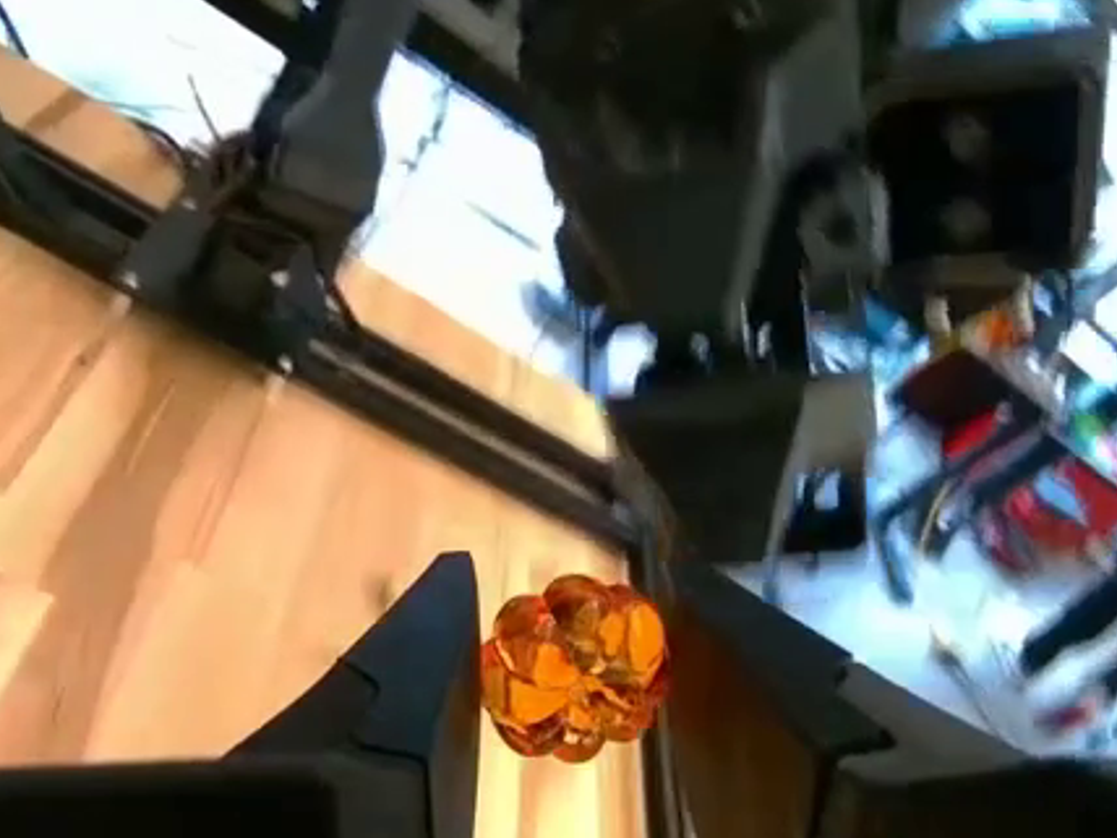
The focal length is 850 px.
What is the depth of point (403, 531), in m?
0.552
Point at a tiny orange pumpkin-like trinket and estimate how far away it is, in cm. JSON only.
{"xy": [575, 659], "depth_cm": 9.3}
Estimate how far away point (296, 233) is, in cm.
52.3
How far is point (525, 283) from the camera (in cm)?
274.1
